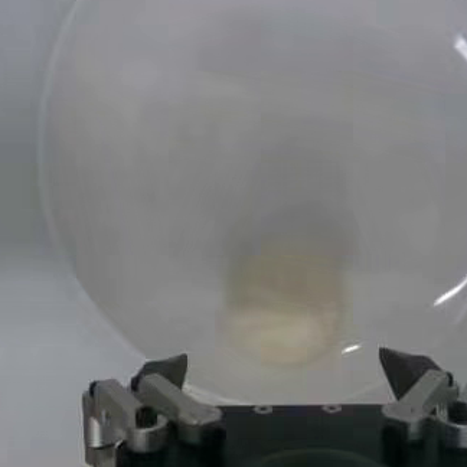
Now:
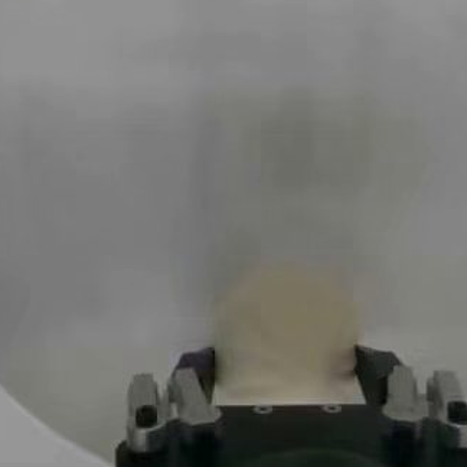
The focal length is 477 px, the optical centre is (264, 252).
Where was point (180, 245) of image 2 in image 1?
[219, 220]
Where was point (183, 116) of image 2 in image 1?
[233, 126]
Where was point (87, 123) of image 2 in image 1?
[164, 123]
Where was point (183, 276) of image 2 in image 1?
[218, 243]
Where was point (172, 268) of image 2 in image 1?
[210, 237]
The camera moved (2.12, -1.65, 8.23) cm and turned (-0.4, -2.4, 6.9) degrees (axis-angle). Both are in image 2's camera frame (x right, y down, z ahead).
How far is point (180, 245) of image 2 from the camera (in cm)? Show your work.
Same point in image 1: (219, 220)
Lens distortion: small
Without the rotation = (219, 220) rotated by (0.4, 2.4, -6.9) degrees = (235, 221)
Disparity in x = 235 − 180 = 55 px
Pixels from centre = 235 − 264 = -29 px
Depth = (focal length × move right − pixels from centre × move ahead) / disparity = (477 × 2.12 − (-29) × 8.23) / 55 = (1011.24 − (-238.67)) / 55 = 1249.91 / 55 = 22.7 cm
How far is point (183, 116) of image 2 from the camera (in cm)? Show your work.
Same point in image 1: (233, 126)
Lens distortion: small
Without the rotation = (233, 126) rotated by (0.4, 2.4, -6.9) degrees = (238, 126)
Disparity in x = 238 − 183 = 55 px
Pixels from centre = 238 − 264 = -26 px
Depth = (focal length × move right − pixels from centre × move ahead) / disparity = (477 × 2.12 − (-26) × 8.23) / 55 = (1011.24 − (-213.98)) / 55 = 1225.22 / 55 = 22.3 cm
